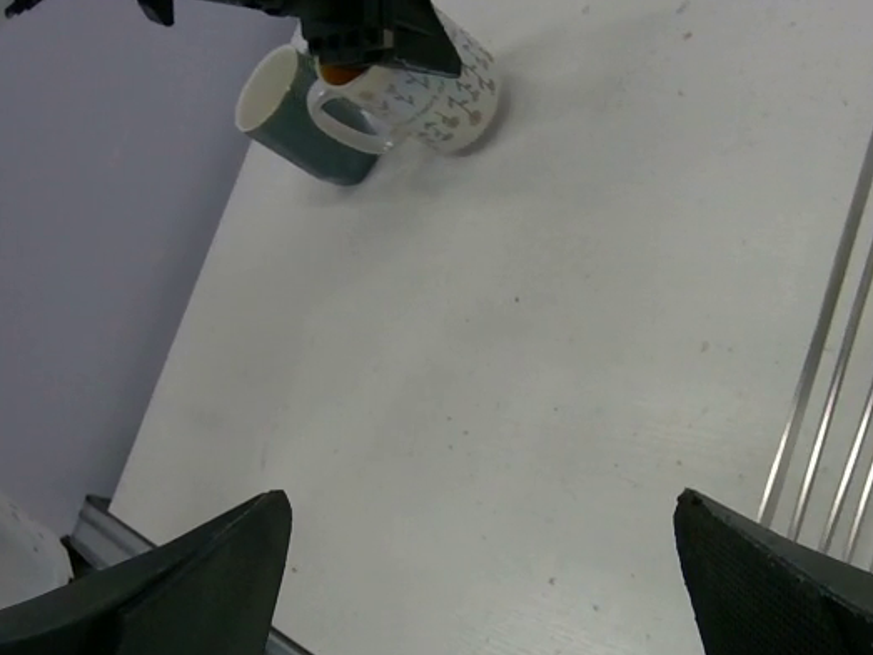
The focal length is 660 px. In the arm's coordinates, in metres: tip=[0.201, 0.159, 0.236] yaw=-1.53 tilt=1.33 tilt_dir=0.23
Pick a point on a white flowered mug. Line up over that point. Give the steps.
White flowered mug: pixel (446, 112)
Going straight down, the gripper lands at: (763, 584)
Offset right in the image ≈ -0.161 m
Offset up in the image ≈ 0.350 m
Image right, in the arm's axes = (cos(yaw), sin(yaw)) = (cos(-1.53), sin(-1.53)) = (0.041, -0.999)
Image up, in the arm's axes = (-sin(yaw), cos(yaw)) = (0.999, 0.041)
Move = offset right × image right + offset up × image up = -0.161 × (0.041, -0.999) + 0.350 × (0.999, 0.041) = (0.343, 0.175) m
Goal = tip + move = (0.201, 0.159) + (0.343, 0.175) = (0.544, 0.334) m
Length of the move = √(0.343² + 0.175²) = 0.385 m
Lined up before moving (within 0.02 m)? 0.385 ≥ 0.02, so no
